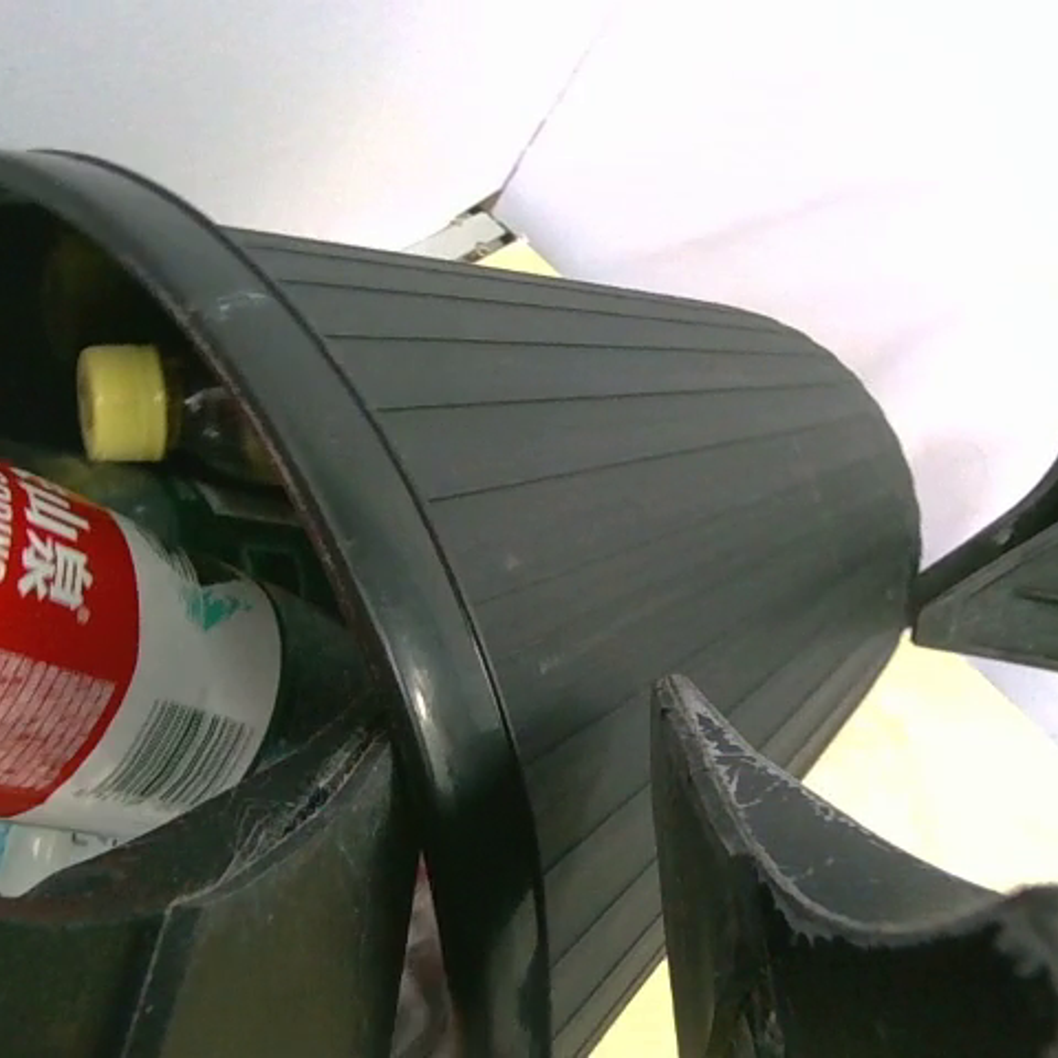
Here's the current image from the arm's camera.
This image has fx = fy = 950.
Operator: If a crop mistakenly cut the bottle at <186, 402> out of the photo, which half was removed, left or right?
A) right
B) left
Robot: B)
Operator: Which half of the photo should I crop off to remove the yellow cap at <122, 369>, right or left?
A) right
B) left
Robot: B)
